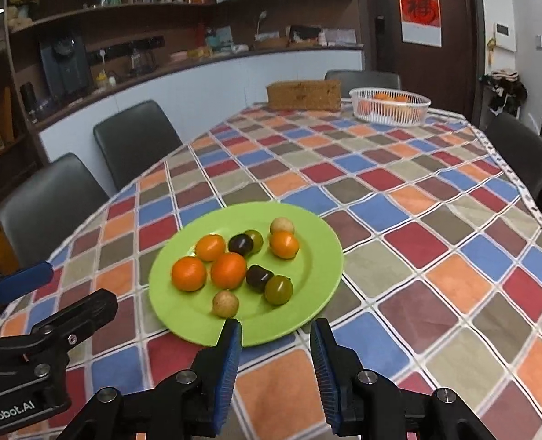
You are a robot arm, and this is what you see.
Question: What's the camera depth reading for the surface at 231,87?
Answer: Somewhere near 1.764 metres.

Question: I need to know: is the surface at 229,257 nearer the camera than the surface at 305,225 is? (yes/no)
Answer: yes

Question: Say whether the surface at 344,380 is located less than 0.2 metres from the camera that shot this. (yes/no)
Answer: yes

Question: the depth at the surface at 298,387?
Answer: 0.188 metres or so.

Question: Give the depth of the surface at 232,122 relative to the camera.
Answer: Maybe 0.884 metres.

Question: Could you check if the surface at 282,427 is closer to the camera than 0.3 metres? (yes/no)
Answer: yes

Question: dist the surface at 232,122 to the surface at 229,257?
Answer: Close to 0.723 metres.

